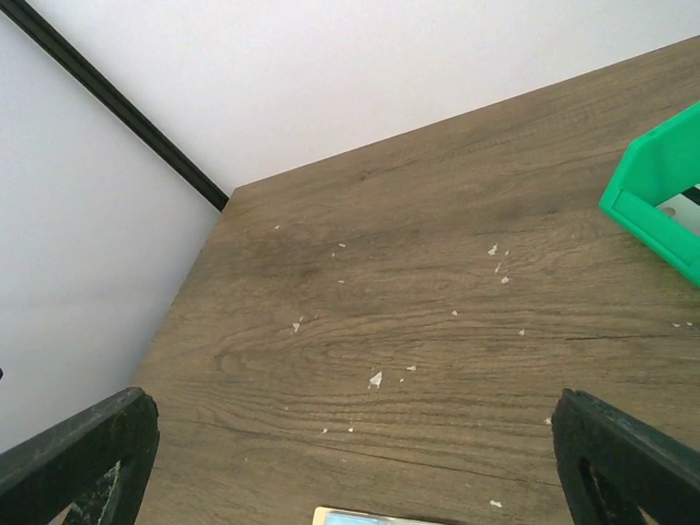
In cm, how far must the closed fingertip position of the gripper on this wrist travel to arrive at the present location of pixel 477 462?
31.6

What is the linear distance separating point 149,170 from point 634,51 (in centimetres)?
85.7

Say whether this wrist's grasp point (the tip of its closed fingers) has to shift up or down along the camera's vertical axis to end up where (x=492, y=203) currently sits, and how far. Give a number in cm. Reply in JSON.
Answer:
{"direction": "up", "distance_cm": 10.7}

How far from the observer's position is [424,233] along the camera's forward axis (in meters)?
0.56

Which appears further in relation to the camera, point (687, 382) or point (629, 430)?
point (687, 382)

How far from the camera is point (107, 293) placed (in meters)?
0.78

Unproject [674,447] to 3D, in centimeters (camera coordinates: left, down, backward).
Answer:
(-5.2, 3.0, -6.7)

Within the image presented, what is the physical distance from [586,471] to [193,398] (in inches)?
24.25

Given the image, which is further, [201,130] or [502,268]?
[201,130]

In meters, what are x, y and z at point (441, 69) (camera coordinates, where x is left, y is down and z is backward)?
(-0.139, -0.286, -0.629)

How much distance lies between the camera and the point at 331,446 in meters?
0.44

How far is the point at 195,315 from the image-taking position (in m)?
0.75

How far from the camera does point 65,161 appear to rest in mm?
751

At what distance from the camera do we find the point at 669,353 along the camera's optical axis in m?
0.33

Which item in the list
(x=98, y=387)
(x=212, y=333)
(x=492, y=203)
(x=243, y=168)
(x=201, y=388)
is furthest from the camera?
(x=243, y=168)

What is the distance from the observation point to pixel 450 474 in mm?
366

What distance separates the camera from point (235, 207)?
0.92 meters

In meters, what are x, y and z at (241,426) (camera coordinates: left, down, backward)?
(0.133, 0.204, -0.530)

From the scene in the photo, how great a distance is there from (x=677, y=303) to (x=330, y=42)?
55.0 centimetres

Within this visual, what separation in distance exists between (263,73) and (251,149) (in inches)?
7.33

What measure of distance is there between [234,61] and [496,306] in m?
0.57

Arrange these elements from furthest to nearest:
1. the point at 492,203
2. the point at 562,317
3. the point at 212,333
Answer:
the point at 212,333
the point at 492,203
the point at 562,317

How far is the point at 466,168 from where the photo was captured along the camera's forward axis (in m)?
0.59

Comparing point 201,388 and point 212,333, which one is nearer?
point 201,388

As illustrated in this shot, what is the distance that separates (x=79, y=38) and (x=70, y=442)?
0.90 meters

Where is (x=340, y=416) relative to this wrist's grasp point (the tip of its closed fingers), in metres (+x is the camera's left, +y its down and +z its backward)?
(0.009, 0.132, -0.365)

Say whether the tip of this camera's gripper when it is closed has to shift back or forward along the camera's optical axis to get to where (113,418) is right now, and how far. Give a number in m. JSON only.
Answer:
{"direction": "back", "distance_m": 0.017}
